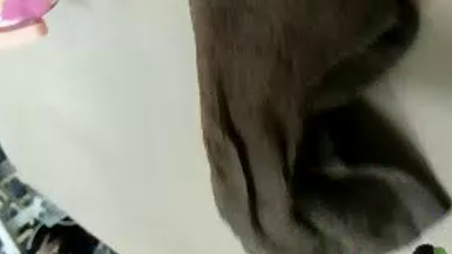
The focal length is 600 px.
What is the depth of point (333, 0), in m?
0.171
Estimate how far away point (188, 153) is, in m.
0.350
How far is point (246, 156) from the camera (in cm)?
20.3
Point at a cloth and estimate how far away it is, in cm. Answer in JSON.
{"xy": [301, 17], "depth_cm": 17.4}
